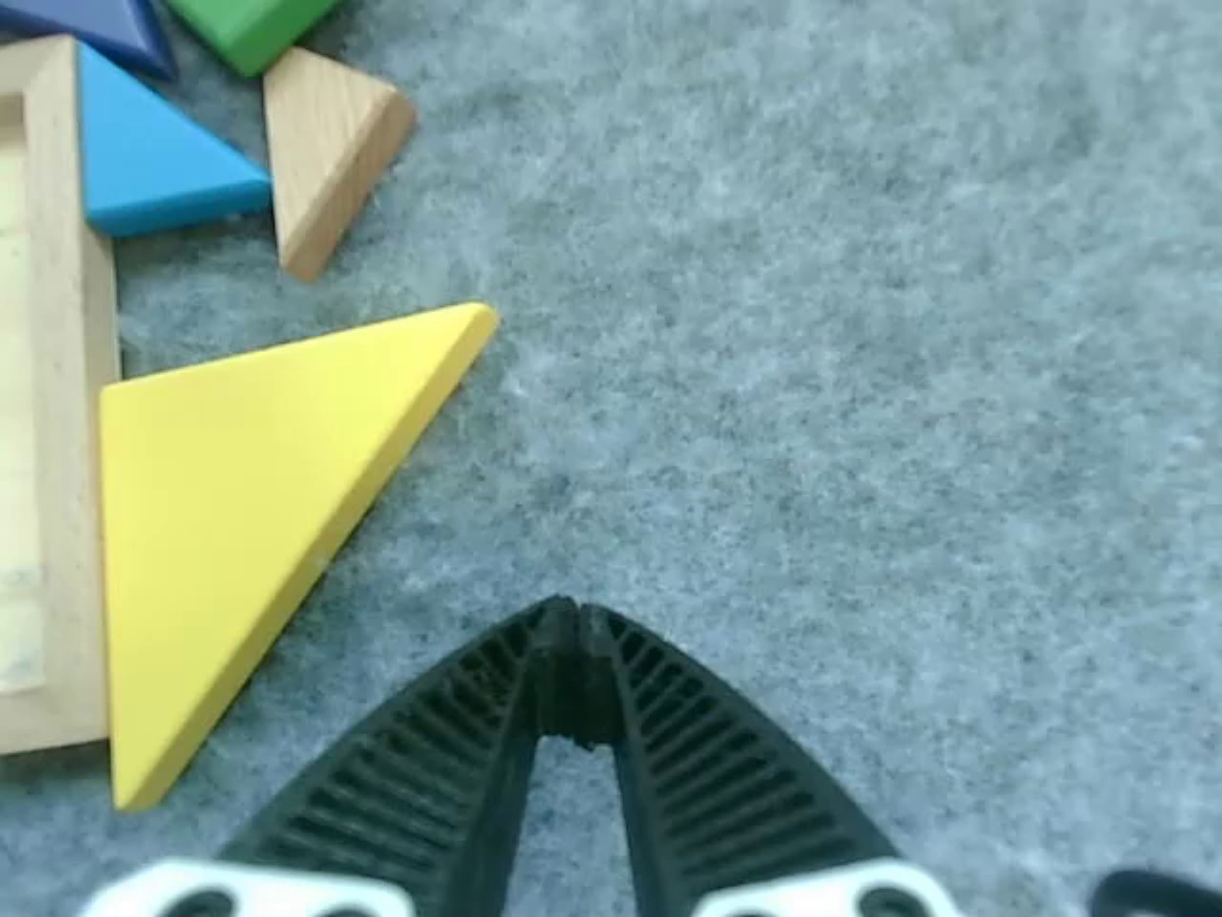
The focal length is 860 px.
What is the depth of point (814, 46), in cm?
14.6
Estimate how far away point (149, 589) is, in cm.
13.2
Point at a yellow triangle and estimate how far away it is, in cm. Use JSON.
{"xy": [241, 497], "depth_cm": 13.3}
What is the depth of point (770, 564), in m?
0.13
